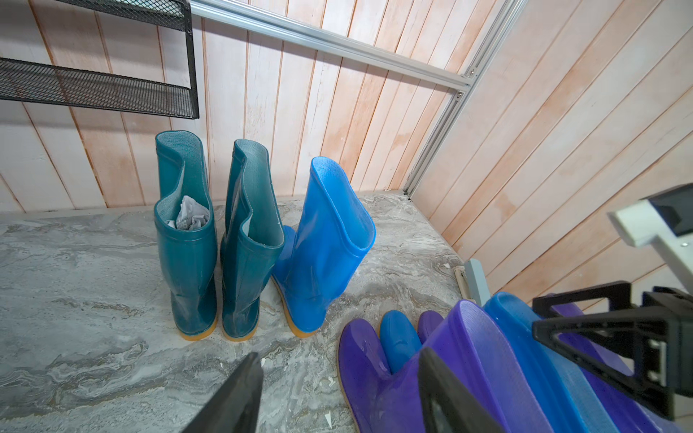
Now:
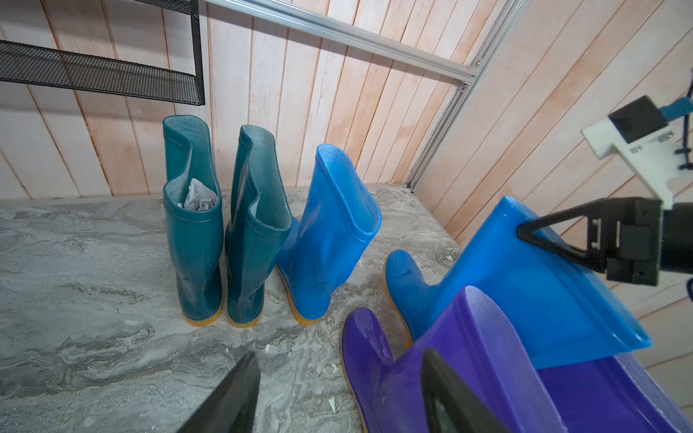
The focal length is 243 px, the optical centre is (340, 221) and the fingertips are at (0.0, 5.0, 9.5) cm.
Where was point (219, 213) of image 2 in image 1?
[211, 230]
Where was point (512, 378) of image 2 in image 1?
[508, 397]
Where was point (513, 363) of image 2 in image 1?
[508, 379]
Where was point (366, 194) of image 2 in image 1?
[360, 208]
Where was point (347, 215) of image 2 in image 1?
[341, 230]
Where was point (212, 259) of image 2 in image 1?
[204, 275]
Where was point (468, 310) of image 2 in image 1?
[463, 327]
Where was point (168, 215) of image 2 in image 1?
[159, 234]
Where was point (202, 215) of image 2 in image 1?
[194, 234]
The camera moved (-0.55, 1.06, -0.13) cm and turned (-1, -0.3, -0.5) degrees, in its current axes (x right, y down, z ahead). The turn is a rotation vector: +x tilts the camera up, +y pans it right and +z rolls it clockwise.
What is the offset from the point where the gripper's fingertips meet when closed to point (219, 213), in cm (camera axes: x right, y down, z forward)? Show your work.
In image 1: (211, 230)
Lens distortion: small, but non-square pixels can throw off triangulation
Depth by eye ≈ 23.5 cm
Right of the camera = (x − centre x) × depth / focal length = (219 − 340) × 23.5 / 243 = -11.7 cm
Down from the camera = (y − centre y) × depth / focal length = (213 − 221) × 23.5 / 243 = -0.8 cm
From the fingertips = (right, down, depth) − fingertips = (-11.7, -0.8, 23.5) − (0.0, 5.0, 9.5) = (-11.7, -5.8, 14.0) cm
Would closing now pinch that exact spot? no
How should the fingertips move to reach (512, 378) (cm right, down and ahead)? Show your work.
In image 1: (508, 397)
Lens distortion: small, but non-square pixels can throw off triangulation
Depth by eye ≈ 19.3 cm
Right of the camera ≈ 13.7 cm
Down from the camera ≈ 11.7 cm
From the fingertips = (right, down, depth) − fingertips = (13.7, 11.7, 19.3) − (0.0, 5.0, 9.5) = (13.7, 6.7, 9.8) cm
Would closing now pinch that exact spot? no
